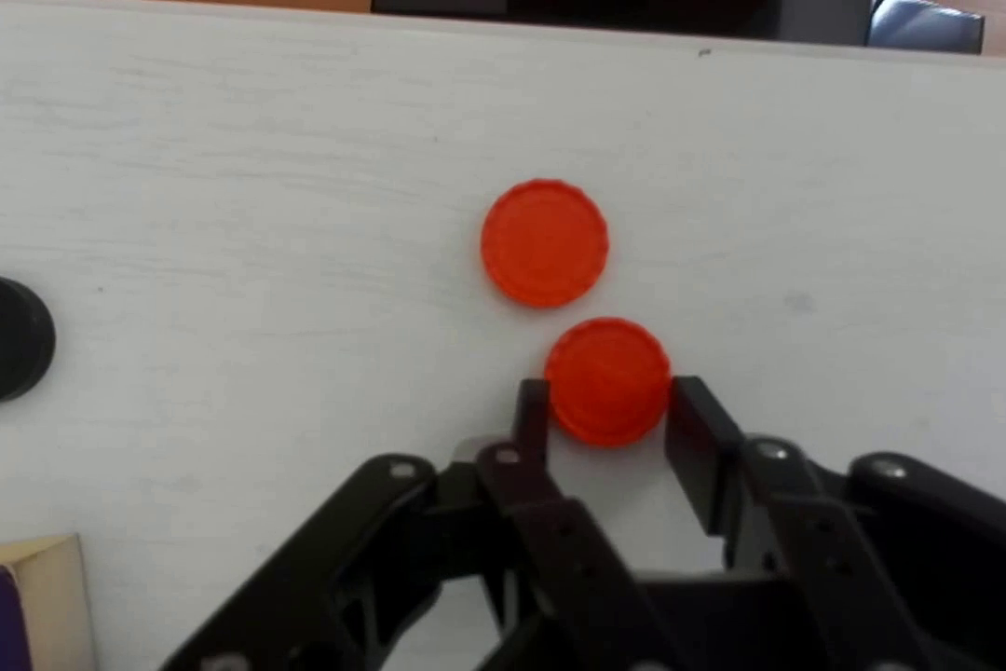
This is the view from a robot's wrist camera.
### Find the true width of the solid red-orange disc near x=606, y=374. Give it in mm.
29 millimetres.

